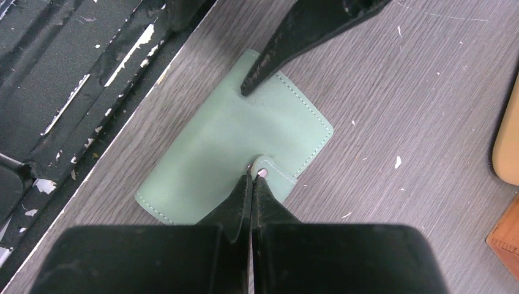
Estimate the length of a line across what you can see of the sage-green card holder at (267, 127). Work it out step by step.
Actual span ≈ 7.3 cm
Edges: (189, 122), (286, 196)
Span in the image = √((286 - 189)² + (196 - 122)²) = 122 px
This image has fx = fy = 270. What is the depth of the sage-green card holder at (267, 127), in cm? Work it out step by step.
Distance = focal length × actual span / span in the image = 270 × 7.3 / 122 = 16.2 cm
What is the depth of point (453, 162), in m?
0.25
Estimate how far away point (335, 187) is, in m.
0.21
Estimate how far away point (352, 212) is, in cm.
22.0
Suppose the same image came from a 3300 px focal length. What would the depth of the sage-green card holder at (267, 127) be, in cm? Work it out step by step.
Distance = focal length × actual span / span in the image = 3300 × 7.3 / 122 = 197.5 cm
